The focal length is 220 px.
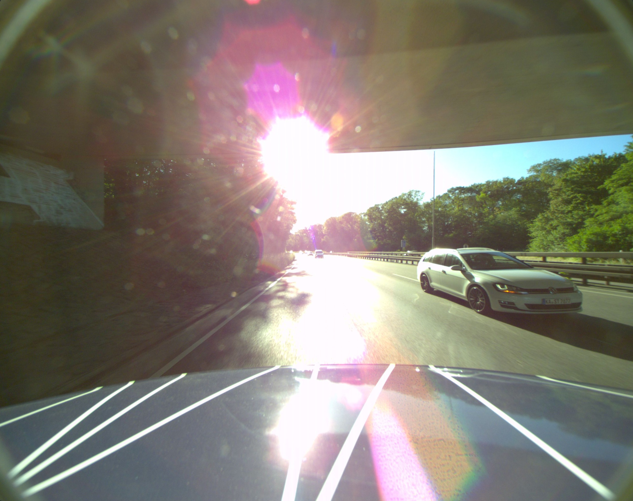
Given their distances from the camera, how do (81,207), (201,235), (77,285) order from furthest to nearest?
(201,235) > (81,207) > (77,285)

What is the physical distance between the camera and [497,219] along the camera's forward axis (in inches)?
2523

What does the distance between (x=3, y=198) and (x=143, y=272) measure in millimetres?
4620

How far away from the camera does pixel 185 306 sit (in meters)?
6.73

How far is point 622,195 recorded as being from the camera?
2429 cm

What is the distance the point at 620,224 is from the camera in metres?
20.3

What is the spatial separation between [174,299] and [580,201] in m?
50.5

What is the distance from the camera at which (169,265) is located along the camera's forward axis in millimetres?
11092

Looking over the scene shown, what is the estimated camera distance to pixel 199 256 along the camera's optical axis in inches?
591

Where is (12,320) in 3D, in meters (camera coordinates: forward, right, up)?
(4.68, -6.43, -1.42)

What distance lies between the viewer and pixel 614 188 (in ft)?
86.3

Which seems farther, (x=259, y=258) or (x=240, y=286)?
(x=259, y=258)

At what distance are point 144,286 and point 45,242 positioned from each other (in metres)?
3.24

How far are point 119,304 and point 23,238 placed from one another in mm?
3912

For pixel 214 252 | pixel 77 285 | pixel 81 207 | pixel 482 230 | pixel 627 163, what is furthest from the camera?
pixel 482 230

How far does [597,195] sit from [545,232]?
290 inches

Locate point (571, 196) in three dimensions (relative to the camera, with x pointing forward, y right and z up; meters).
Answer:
(32.71, 37.34, 8.35)

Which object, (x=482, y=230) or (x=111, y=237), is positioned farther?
(x=482, y=230)

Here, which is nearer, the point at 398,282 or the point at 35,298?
the point at 35,298

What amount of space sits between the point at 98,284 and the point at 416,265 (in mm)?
10621

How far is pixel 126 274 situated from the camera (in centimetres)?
847

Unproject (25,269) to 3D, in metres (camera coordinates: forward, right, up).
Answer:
(6.04, -7.93, -0.46)

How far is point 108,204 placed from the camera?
1222 centimetres
